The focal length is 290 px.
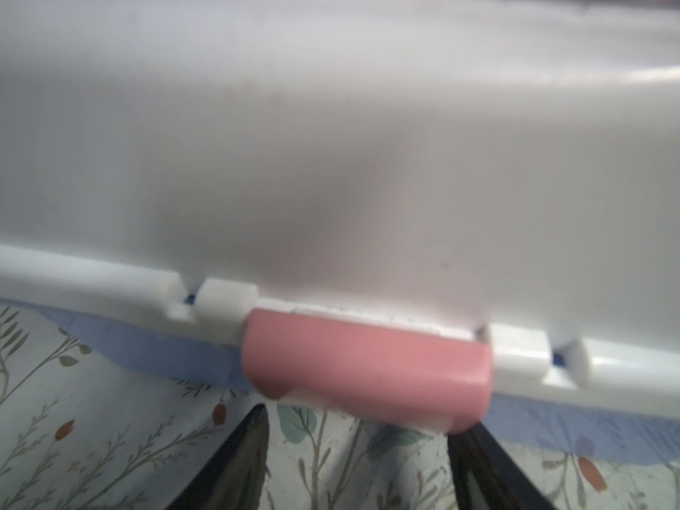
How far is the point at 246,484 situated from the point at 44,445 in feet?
0.337

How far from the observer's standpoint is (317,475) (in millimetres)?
111

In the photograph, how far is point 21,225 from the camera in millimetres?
66

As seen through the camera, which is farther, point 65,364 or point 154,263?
point 65,364

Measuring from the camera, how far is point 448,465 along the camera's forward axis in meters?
0.111

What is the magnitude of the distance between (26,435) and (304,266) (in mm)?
154

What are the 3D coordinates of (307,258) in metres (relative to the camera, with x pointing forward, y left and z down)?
(0.055, 0.006, 0.001)

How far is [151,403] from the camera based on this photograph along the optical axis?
131 mm

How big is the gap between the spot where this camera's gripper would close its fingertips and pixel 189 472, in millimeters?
71

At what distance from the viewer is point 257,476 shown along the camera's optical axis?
0.086 m

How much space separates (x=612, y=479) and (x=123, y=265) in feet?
0.583

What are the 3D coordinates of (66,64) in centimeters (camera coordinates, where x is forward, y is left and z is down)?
(4.4, 3.9, -2.5)

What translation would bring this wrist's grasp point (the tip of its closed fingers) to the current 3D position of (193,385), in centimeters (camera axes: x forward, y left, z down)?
(4.1, 7.2, 0.5)

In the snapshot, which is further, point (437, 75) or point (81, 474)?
point (81, 474)

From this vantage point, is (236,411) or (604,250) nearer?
(604,250)

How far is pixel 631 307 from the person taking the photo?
0.049m

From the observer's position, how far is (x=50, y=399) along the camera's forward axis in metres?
0.134

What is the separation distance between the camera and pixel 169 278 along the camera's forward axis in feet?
0.212

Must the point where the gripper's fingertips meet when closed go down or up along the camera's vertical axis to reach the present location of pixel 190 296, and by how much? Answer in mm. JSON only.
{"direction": "up", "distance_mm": 42}

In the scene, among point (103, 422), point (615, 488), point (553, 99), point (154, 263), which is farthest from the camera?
point (103, 422)

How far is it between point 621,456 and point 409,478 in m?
0.081

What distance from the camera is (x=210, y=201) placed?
52 millimetres

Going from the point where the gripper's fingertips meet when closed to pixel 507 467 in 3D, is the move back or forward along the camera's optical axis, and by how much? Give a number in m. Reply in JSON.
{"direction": "back", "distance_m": 0.030}

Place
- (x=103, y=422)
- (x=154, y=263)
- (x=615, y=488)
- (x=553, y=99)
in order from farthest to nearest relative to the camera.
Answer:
1. (x=103, y=422)
2. (x=615, y=488)
3. (x=154, y=263)
4. (x=553, y=99)

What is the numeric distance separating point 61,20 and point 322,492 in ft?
0.442

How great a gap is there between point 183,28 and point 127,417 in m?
0.145

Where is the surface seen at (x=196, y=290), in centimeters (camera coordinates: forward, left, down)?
(6.7, 3.2, 0.8)
